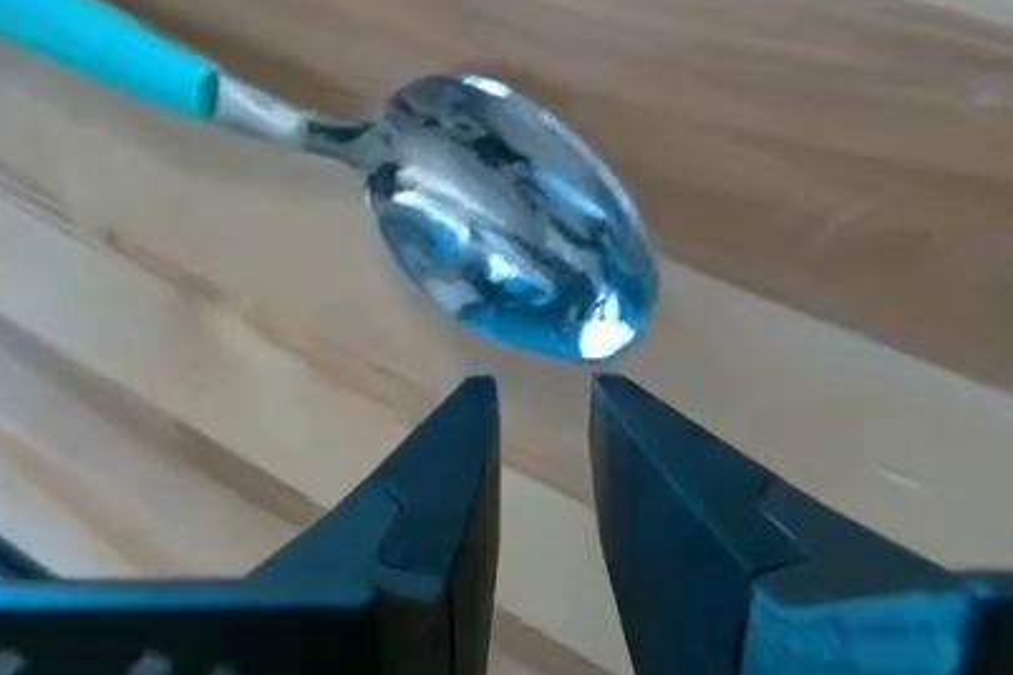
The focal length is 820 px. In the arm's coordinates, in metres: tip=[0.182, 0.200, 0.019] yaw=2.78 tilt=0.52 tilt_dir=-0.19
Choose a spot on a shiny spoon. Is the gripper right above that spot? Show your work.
Shiny spoon: at (500, 248)
Where the gripper would land: (604, 352)
Offset right in the picture: about -0.018 m
Offset up in the picture: about 0.013 m
Picture right, in the arm's axes = (cos(yaw), sin(yaw)) = (cos(2.78), sin(2.78)) = (-0.935, 0.354)
Picture up, in the arm's axes = (-sin(yaw), cos(yaw)) = (-0.354, -0.935)
Move = offset right * picture right + offset up * picture up = -0.018 * (-0.935, 0.354) + 0.013 * (-0.354, -0.935) = (0.012, -0.019) m
New position = tip + move = (0.182, 0.200) + (0.012, -0.019) = (0.194, 0.181) m
Distance to move = sqrt(0.012^2 + (-0.019)^2) = 0.022 m
Lined up (within 0.02 m)? 0.022 >= 0.02, so no
